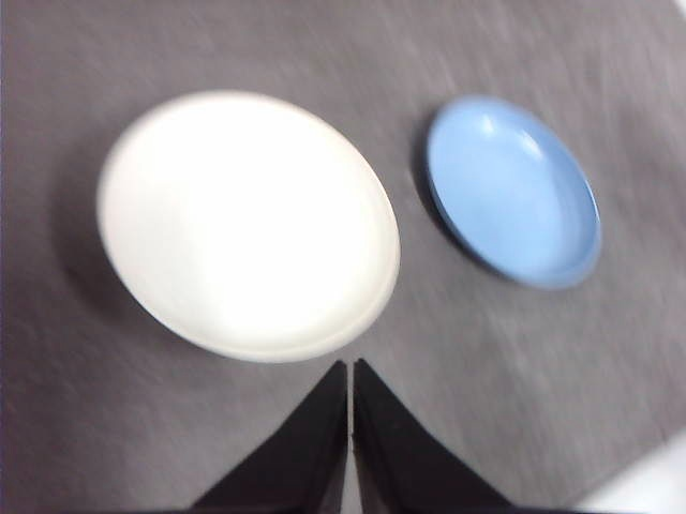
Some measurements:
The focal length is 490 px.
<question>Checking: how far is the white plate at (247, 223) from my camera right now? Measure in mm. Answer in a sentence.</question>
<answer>I'd estimate 351 millimetres.</answer>
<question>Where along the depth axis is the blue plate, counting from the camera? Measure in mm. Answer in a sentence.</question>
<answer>The blue plate sits about 487 millimetres away.</answer>
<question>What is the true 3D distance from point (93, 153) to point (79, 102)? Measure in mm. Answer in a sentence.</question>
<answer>That's roughly 41 millimetres.</answer>
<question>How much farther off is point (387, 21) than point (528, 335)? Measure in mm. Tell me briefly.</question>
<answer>Close to 88 millimetres.</answer>
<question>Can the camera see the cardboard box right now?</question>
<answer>No.</answer>
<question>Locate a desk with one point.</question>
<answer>(643, 487)</answer>
